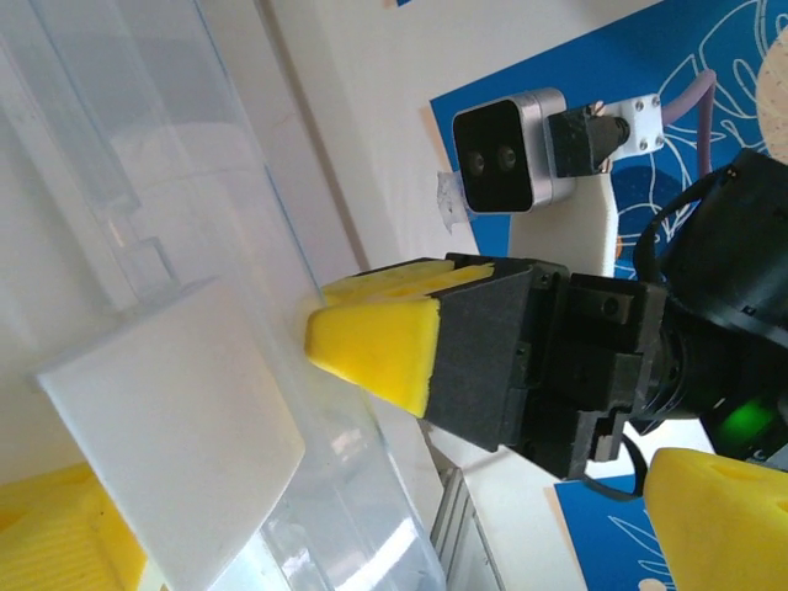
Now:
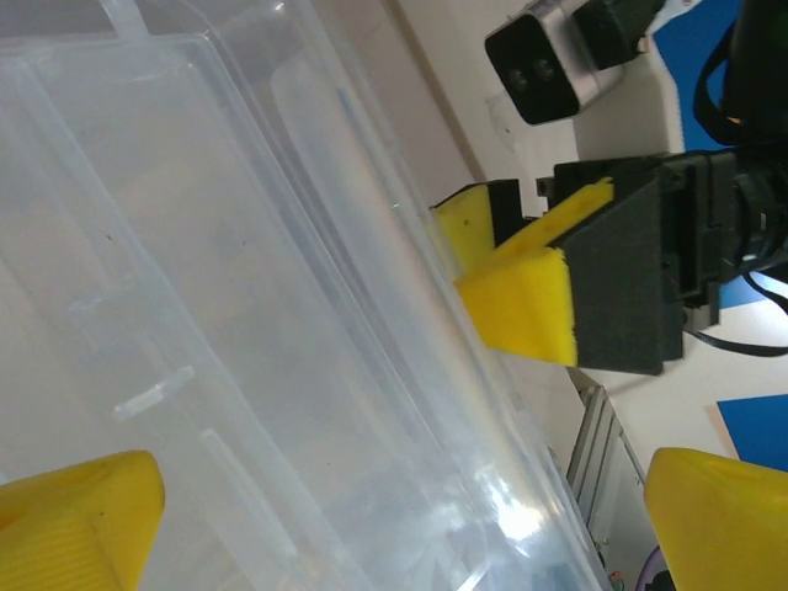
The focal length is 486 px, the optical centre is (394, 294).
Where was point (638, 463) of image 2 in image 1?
[488, 545]
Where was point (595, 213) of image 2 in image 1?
moved
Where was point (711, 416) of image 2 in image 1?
[549, 497]
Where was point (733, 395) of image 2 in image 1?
hidden
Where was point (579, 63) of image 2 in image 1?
moved
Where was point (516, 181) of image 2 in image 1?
moved
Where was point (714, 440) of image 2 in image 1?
[551, 519]
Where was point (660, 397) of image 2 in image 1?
[509, 478]
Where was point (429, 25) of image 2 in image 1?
[332, 122]
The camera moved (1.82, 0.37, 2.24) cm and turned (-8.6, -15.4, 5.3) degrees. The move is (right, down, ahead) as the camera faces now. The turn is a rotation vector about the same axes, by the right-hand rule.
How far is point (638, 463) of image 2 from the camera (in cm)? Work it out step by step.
Same point in image 1: (488, 545)
Lens distortion: small
Without the rotation = (488, 545) rotated by (8.6, 15.4, -5.3) degrees = (645, 462)
Disparity in x = 645 - 638 = 7 px, too small to triangulate
Estimated depth ≈ 69.1 cm
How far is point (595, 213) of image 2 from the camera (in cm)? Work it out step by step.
Same point in image 1: it moved, so can't triangulate
Estimated depth ≈ 13.6 cm
